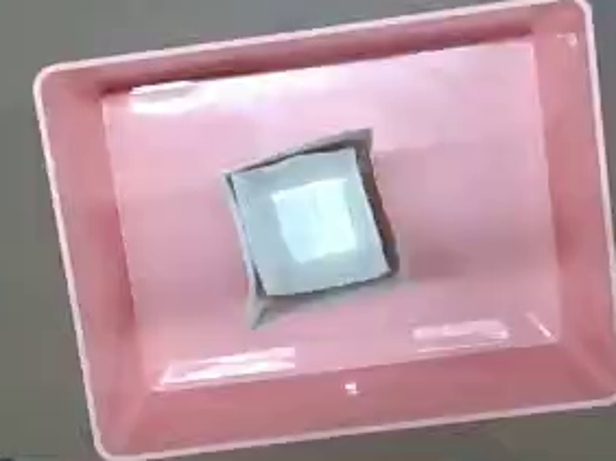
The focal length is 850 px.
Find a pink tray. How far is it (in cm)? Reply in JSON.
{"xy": [475, 99], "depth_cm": 57.5}
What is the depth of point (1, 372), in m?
0.611
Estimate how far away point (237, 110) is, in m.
0.582
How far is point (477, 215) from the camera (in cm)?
58.5
